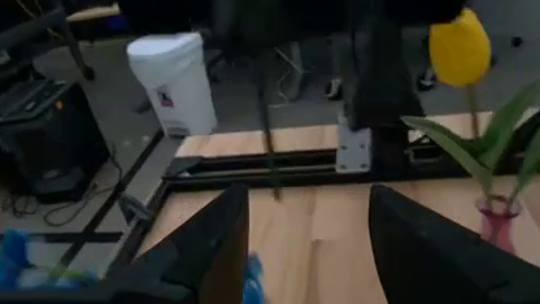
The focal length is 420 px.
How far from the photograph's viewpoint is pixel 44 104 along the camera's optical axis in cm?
213.8

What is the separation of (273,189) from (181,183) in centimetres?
15.8

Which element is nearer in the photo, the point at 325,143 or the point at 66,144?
the point at 325,143

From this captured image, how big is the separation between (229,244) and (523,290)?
47 millimetres

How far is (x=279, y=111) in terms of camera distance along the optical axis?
2.676m

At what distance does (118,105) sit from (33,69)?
94.9 centimetres

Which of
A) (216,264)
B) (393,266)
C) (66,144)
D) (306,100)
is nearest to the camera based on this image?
(216,264)

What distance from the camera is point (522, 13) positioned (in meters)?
3.201

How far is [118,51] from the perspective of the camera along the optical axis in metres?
4.509

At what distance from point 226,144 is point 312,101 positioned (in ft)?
6.406

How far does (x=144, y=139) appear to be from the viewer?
8.936 ft

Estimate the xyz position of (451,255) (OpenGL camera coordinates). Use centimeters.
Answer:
(3.0, -1.7, -6.9)

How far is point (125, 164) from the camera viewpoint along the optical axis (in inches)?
98.90

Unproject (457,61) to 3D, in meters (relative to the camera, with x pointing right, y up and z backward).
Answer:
(0.112, 0.054, -0.246)

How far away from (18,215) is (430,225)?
2.604 meters

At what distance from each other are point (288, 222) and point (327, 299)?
13.9 centimetres

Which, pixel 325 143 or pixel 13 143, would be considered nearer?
pixel 325 143

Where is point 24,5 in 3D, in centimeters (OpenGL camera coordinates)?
(-202.3, 120.2, -341.0)

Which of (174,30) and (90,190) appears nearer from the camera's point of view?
(174,30)

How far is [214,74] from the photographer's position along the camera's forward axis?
3391 millimetres

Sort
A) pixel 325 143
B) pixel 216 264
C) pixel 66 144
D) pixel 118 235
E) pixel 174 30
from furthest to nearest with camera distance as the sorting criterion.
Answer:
pixel 66 144, pixel 118 235, pixel 325 143, pixel 174 30, pixel 216 264

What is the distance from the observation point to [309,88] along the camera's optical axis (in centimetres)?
286.8

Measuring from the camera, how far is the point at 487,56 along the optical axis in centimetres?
24.5
